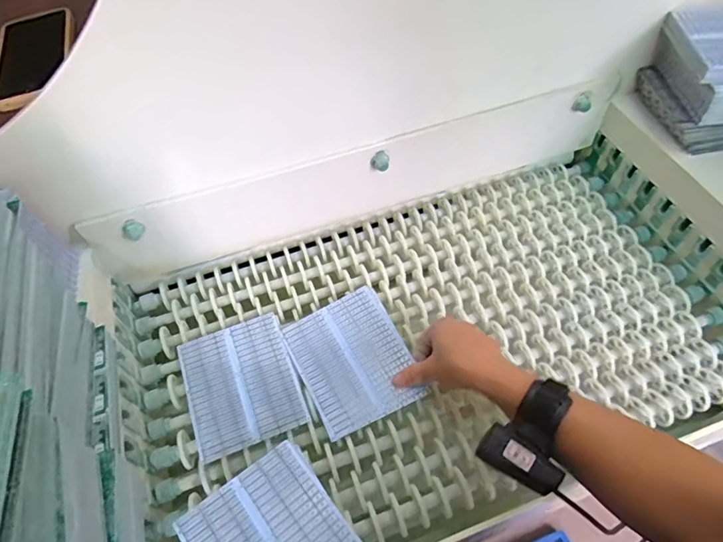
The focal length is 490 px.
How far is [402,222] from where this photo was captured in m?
0.691

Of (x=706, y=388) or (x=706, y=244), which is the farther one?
(x=706, y=244)

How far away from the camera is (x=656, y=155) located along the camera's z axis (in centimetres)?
62.8

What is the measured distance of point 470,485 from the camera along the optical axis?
0.503 m

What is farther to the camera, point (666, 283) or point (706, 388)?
point (666, 283)

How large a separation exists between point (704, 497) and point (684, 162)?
1.319 feet

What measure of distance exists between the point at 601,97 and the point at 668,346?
336 millimetres

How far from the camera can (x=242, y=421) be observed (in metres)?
0.531

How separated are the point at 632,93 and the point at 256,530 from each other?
0.695 metres

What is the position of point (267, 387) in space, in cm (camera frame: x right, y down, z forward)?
(-10.6, 13.1, 55.2)

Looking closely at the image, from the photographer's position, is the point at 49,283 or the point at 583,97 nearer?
the point at 49,283

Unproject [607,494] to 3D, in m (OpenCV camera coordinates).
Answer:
(0.208, 0.189, 0.414)

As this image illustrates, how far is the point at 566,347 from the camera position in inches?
22.85

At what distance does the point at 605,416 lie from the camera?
0.419 metres

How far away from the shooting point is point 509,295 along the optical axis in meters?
0.622

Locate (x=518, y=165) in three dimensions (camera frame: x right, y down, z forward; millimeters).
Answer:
(246, -166, 766)

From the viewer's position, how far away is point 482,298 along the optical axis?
24.89 inches

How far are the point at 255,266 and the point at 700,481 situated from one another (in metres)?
0.523

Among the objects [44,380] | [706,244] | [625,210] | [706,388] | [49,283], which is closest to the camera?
[44,380]

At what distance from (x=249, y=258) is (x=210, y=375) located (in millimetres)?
174

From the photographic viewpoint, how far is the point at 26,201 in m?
0.476

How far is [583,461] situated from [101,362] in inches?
17.33

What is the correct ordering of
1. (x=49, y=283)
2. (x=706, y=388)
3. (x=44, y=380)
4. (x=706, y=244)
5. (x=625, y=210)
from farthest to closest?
(x=625, y=210) > (x=706, y=244) > (x=706, y=388) > (x=49, y=283) > (x=44, y=380)
